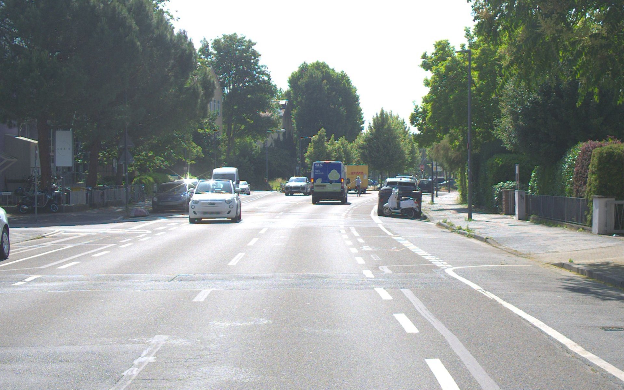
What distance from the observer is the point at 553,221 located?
35816 millimetres

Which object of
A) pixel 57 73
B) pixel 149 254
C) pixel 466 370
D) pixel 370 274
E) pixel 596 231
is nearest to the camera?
pixel 466 370

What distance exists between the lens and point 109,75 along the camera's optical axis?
1936 inches

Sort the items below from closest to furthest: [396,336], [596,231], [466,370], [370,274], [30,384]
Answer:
[30,384]
[466,370]
[396,336]
[370,274]
[596,231]

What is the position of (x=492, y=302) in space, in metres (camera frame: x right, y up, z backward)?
(2.23, -1.35, -13.58)

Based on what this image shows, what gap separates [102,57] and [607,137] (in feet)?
75.7

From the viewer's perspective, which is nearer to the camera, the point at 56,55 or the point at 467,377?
the point at 467,377

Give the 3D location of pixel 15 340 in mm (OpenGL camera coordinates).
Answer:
(-2682, -1351, -10145)

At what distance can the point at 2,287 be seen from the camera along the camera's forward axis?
15220mm

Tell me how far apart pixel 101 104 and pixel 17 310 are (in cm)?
3742

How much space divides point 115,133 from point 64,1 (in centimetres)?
605

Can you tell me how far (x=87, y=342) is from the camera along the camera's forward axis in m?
9.95

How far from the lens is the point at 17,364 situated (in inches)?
350

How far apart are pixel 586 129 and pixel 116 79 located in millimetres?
22219

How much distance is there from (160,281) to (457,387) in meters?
8.67

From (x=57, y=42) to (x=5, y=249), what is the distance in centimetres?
2915

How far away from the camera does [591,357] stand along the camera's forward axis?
944cm

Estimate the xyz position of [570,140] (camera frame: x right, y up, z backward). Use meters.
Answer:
(8.57, 1.64, -36.64)

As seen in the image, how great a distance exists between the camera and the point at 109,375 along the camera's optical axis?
8.19 m

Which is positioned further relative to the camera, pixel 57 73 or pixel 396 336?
pixel 57 73

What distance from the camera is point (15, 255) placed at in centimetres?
2205

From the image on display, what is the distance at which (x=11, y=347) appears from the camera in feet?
31.3

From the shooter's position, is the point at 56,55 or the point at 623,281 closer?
the point at 623,281
